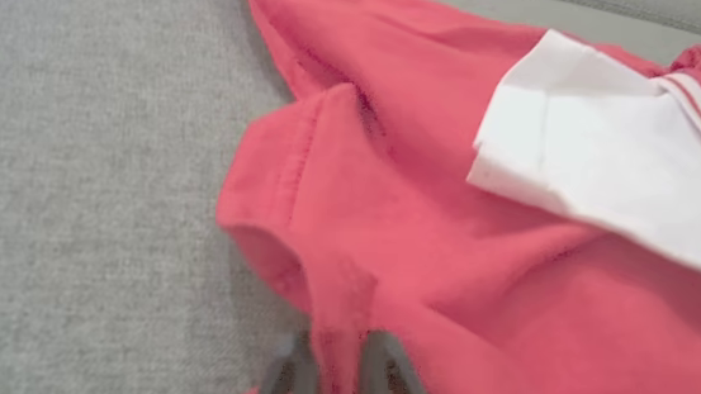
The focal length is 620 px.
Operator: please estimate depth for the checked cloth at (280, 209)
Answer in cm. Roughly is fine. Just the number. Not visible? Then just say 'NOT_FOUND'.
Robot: NOT_FOUND
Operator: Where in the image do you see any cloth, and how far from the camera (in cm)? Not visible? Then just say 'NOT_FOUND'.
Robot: (604, 389), 12 cm
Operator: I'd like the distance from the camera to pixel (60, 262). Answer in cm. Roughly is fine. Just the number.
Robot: 13
